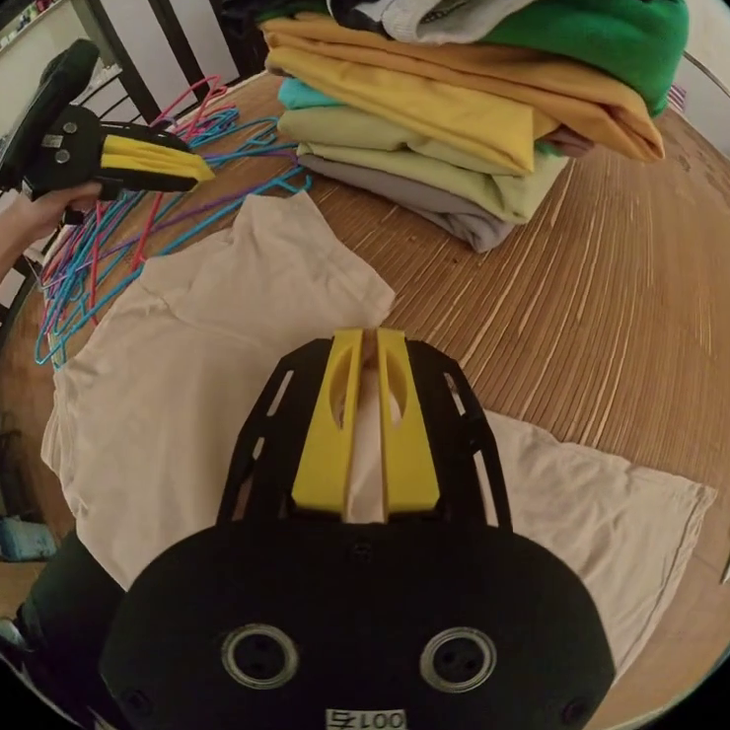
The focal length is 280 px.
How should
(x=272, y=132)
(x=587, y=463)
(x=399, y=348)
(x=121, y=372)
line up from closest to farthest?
(x=399, y=348) → (x=587, y=463) → (x=121, y=372) → (x=272, y=132)

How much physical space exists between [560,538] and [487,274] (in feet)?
0.631

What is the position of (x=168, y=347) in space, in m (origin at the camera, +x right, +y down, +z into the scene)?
(-0.154, -0.010, 0.184)

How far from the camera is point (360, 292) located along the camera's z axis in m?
0.190

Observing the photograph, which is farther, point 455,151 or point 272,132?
point 272,132

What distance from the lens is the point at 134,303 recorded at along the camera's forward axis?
0.192m

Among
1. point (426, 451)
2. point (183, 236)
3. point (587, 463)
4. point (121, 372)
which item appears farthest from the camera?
point (183, 236)

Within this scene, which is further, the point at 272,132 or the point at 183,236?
the point at 272,132

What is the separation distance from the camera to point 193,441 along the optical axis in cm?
16.3

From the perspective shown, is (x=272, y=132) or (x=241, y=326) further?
(x=272, y=132)

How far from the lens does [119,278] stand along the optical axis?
23.3 cm

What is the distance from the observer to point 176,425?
167mm

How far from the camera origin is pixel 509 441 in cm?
15.3

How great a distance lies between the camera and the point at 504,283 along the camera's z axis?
0.190 metres

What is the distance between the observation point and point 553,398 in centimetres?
16.3

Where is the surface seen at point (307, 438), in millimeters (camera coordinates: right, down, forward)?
(-16, 21, 75)

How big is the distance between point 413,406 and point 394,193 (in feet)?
0.647

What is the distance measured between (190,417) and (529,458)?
221mm

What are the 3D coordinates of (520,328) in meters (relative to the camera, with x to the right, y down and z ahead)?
(0.111, -0.023, 0.179)

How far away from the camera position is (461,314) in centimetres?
18.6

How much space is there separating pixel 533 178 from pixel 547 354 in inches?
4.78

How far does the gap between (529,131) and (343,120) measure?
14.6cm

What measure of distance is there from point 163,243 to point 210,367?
0.190m
